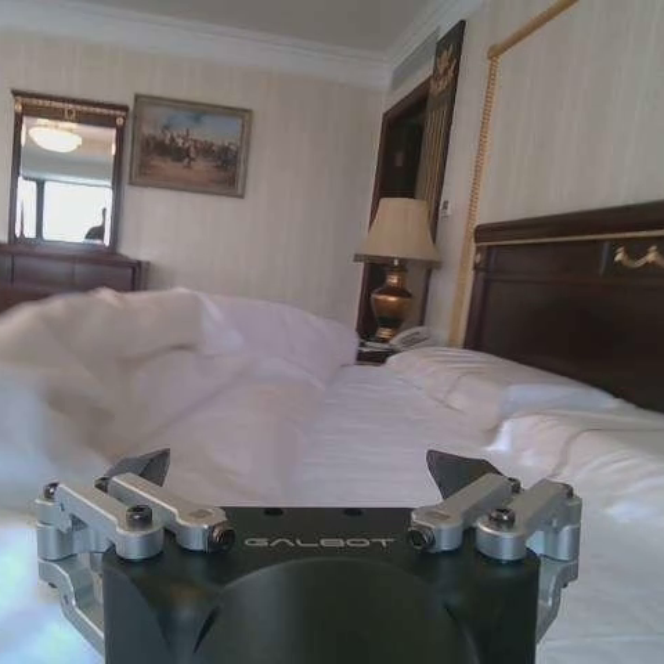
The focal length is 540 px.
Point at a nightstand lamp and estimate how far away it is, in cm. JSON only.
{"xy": [399, 238], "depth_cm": 258.2}
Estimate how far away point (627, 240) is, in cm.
147.5
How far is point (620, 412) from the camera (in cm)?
116.5
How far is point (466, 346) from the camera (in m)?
2.26
